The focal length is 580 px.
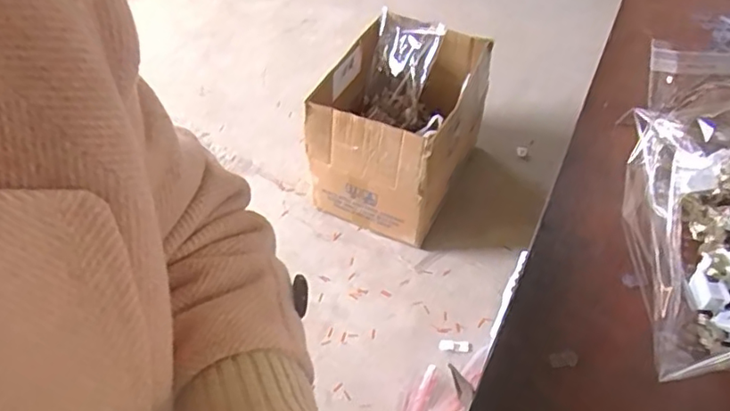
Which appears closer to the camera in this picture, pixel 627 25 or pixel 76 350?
pixel 76 350

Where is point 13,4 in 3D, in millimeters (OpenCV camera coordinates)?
(-121, -69, 208)

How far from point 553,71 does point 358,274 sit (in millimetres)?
916

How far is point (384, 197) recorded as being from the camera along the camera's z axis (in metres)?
1.19

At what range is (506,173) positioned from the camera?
1.45 meters

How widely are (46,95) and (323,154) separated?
98.1 cm

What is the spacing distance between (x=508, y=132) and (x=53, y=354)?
56.60 inches

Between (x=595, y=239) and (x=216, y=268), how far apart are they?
10.35 inches

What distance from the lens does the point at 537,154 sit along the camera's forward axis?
1.45 metres

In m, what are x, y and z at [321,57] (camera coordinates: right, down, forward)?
(-0.124, -0.428, 1.701)

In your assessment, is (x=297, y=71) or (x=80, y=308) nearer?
(x=80, y=308)

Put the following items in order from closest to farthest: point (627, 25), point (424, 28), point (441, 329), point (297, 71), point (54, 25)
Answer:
point (54, 25) → point (627, 25) → point (441, 329) → point (424, 28) → point (297, 71)

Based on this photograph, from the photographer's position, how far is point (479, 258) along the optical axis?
4.102ft

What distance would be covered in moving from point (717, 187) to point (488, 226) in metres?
0.96

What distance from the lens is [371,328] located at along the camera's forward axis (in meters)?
1.16

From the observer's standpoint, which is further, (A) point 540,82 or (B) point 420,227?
(A) point 540,82

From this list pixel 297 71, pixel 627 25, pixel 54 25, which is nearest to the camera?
pixel 54 25

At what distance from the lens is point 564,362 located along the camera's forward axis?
362 mm

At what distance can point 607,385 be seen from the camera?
0.35 metres

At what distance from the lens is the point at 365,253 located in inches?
50.30

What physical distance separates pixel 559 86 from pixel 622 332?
1434 mm

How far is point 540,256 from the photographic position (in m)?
0.40

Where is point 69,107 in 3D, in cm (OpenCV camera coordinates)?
(-10.9, -3.6, 22.1)
